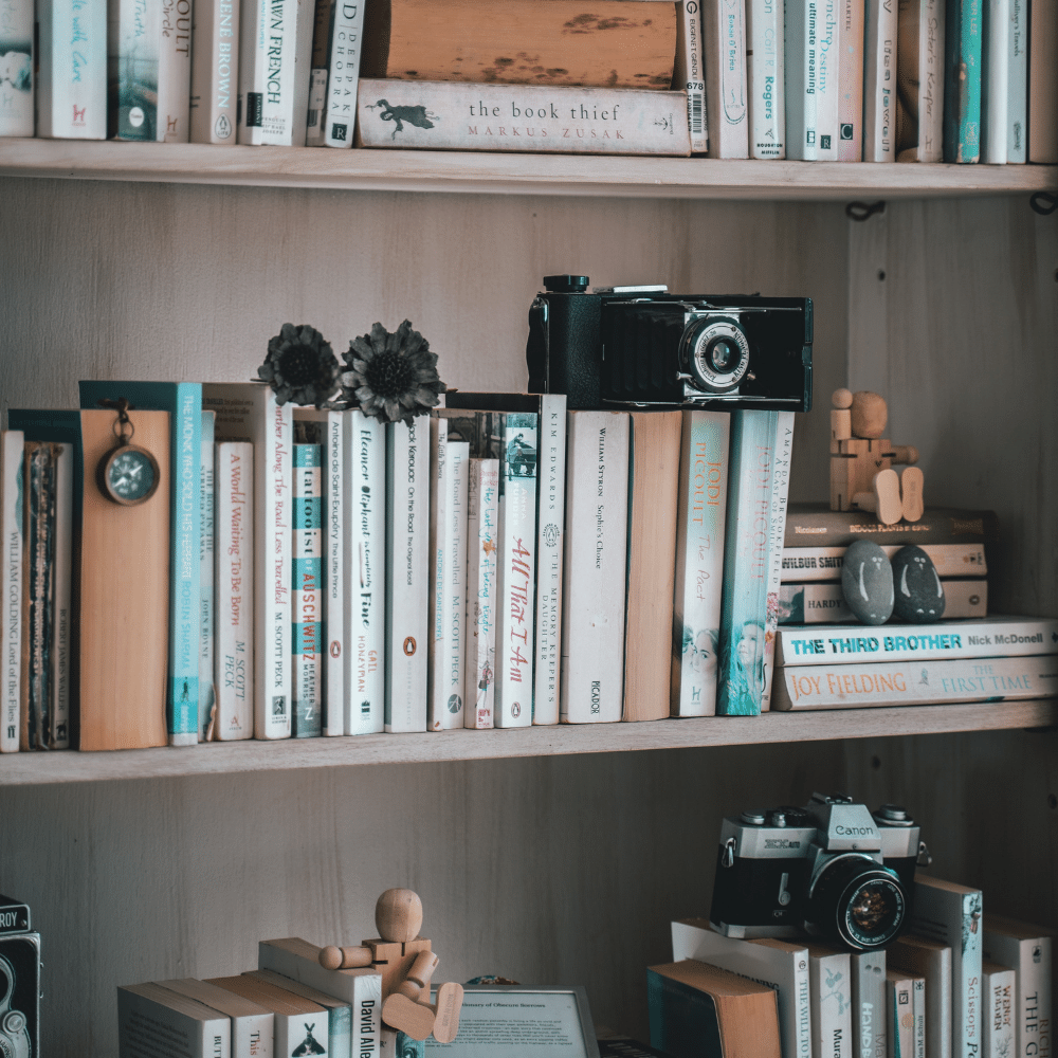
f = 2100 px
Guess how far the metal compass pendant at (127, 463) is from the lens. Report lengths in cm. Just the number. 120.3
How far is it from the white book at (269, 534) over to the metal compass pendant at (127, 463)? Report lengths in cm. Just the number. 9.6
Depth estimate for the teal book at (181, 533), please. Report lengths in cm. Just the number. 122.7
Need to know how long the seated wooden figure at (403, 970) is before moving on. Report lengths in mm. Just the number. 91
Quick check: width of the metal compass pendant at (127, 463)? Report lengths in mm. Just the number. 35
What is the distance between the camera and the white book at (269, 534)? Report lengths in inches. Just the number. 49.0
